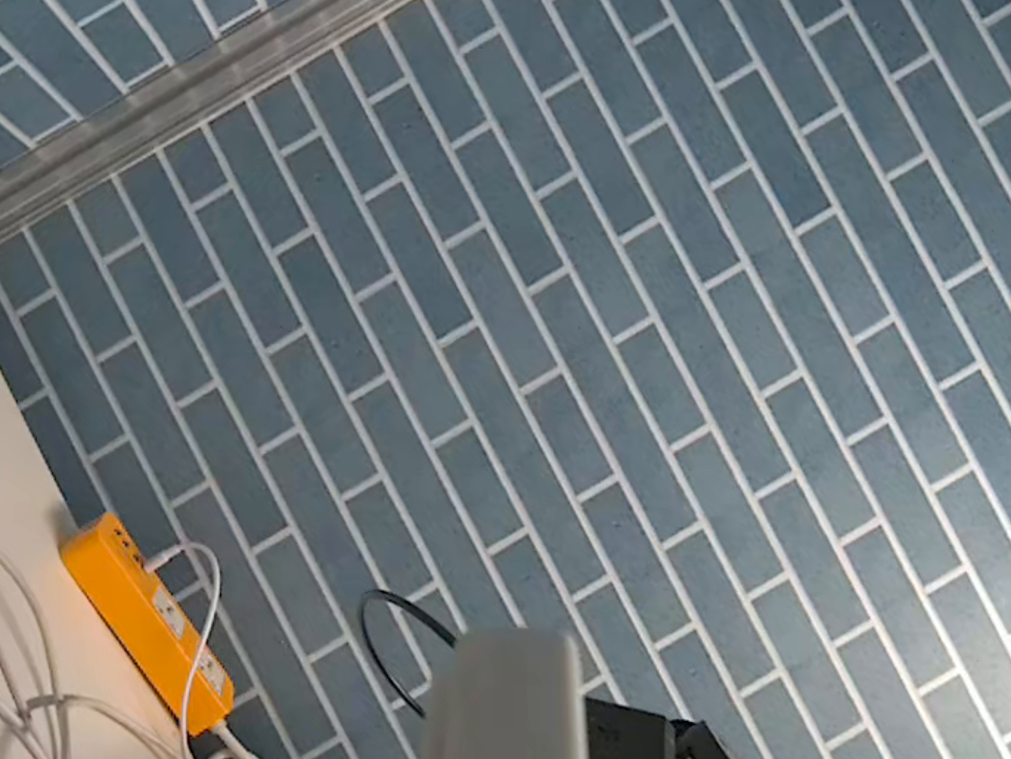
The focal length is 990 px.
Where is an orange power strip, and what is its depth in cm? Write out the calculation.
Location: (129, 595)
Edge pixels: (82, 529), (219, 721)
Apparent span = sqrt((219 - 82)^2 + (721 - 529)^2) = 236 px
Real span: about 15.9 cm
Distance from the camera = focal length * real span / apparent span = 990 * 15.9 / 236 = 66.7 cm
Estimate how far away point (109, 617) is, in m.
0.673
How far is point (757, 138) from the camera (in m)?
0.773
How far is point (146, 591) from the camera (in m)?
0.683
